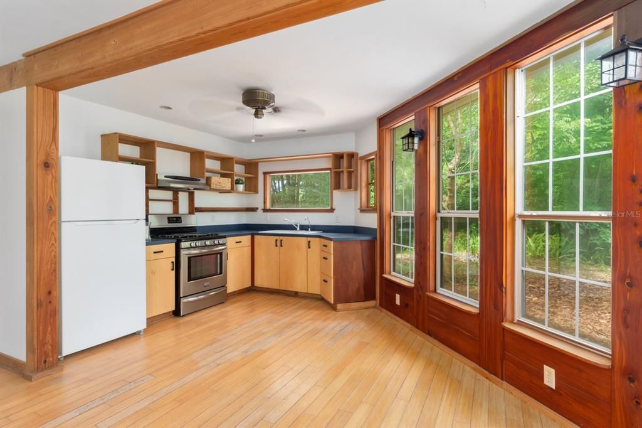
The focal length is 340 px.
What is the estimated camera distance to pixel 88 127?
148 inches

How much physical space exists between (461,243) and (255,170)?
12.8ft

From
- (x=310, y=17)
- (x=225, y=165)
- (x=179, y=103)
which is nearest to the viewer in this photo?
(x=310, y=17)

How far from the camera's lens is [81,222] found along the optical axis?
301 cm

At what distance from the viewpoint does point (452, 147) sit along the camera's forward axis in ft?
10.4

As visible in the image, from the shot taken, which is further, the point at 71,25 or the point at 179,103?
the point at 179,103

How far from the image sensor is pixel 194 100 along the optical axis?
3.67 m

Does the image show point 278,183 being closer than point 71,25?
No

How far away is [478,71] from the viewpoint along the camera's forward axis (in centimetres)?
268

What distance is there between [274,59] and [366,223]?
2.73 m

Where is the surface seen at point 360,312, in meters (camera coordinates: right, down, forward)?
(0.50, 1.24, 4.29)

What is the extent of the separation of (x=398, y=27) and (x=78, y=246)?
3135 mm

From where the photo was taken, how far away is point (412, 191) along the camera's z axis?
3773 mm

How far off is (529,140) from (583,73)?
49 cm

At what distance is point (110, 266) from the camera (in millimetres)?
3213

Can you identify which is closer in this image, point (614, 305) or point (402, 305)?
point (614, 305)

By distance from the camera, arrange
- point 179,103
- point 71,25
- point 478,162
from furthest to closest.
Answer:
point 179,103, point 478,162, point 71,25

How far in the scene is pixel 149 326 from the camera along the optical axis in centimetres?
377

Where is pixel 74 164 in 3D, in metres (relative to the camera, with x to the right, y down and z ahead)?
(-2.15, -0.44, 2.96)

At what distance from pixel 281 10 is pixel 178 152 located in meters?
3.72

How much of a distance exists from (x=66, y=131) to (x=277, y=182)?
3.04 meters

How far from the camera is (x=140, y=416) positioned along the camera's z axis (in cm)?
210

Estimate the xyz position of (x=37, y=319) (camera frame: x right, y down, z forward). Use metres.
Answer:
(-2.21, 0.82, 2.64)
